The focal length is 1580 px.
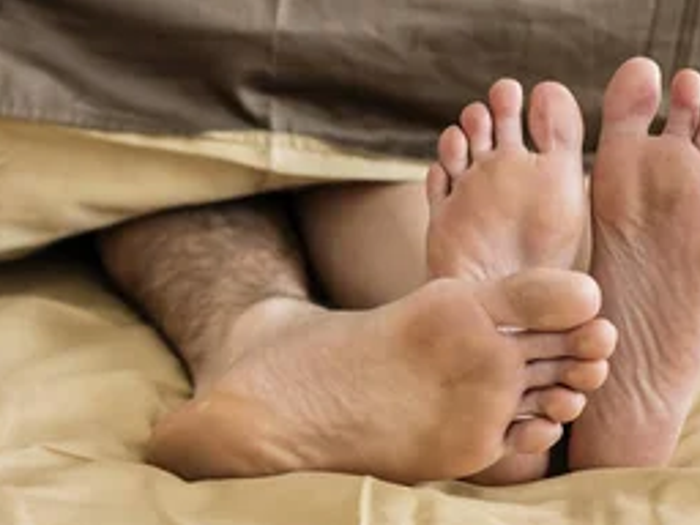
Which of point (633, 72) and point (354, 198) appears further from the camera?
point (354, 198)

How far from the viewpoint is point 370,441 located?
2.83 ft

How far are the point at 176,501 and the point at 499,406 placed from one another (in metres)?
0.18

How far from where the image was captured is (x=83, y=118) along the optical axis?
1033mm

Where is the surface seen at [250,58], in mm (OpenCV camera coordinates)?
(-66, -134, 1046)

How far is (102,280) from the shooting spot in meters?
1.14

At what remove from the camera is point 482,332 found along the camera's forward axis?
0.80m

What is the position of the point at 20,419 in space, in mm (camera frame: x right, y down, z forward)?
(-200, 95, 946)

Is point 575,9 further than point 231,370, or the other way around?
point 575,9

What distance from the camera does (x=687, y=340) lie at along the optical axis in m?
0.90

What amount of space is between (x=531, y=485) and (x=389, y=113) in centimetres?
31

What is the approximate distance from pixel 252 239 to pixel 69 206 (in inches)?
4.9

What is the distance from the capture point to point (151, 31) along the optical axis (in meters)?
1.04

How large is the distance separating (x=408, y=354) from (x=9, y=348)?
32 cm

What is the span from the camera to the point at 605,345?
2.62ft

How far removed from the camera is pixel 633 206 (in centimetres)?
91

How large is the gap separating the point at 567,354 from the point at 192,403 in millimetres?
221

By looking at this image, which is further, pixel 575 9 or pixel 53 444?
pixel 575 9

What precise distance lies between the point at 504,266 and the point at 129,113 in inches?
11.6

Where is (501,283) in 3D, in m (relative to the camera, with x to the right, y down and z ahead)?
(0.08, 0.01, 0.80)

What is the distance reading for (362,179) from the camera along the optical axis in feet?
3.51
